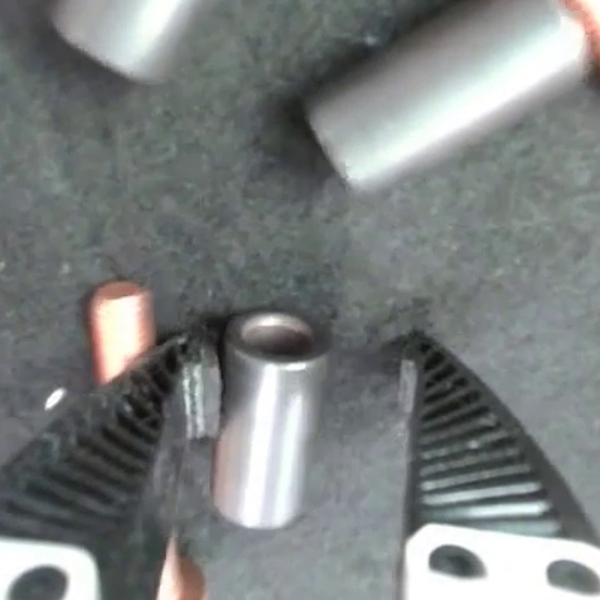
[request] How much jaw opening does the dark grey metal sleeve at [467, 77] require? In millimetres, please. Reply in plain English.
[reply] In reality, the dark grey metal sleeve at [467, 77] is 19 mm wide.
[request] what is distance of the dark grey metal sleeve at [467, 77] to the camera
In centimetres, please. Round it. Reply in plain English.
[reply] From the lens, the dark grey metal sleeve at [467, 77] is about 10 cm away.
